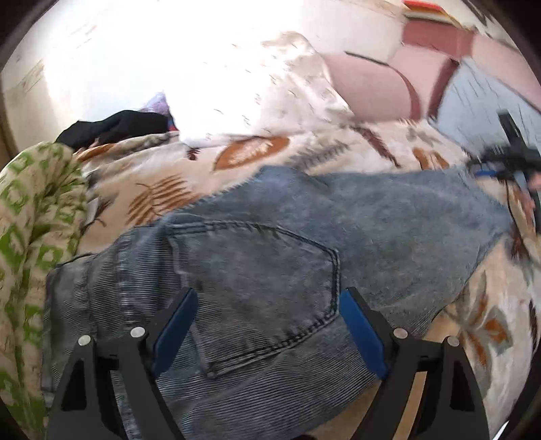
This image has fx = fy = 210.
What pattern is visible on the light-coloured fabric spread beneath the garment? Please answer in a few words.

Printed leaves in brownish tones

Ranking the spot located at <270, 101> and the jeans located at <263, 243> by distance from the camera, which comes out farther?

The spot located at <270, 101>

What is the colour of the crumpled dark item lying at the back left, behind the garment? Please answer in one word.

Black

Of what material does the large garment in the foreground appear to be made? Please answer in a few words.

Blue denim fabric

What distance is there between the jeans located at <263, 243> and the spot located at <270, 101>?

About 30.2 cm

